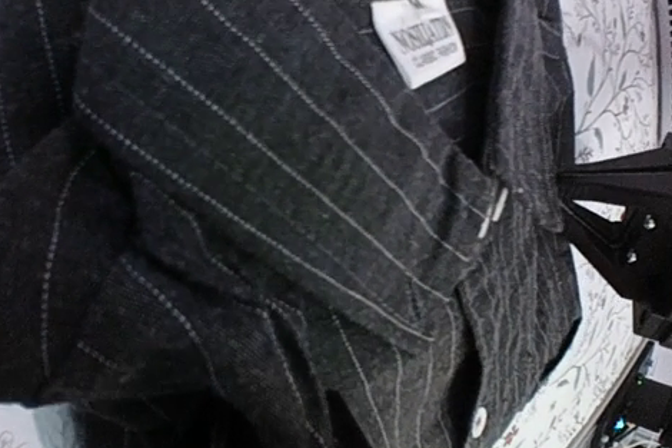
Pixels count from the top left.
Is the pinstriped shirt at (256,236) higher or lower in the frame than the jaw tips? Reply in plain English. In the frame, the pinstriped shirt at (256,236) appears higher than the jaw tips.
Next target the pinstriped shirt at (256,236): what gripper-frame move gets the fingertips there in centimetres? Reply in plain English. Estimate: 0.3 cm to the left, 3.4 cm up and 1.5 cm forward.
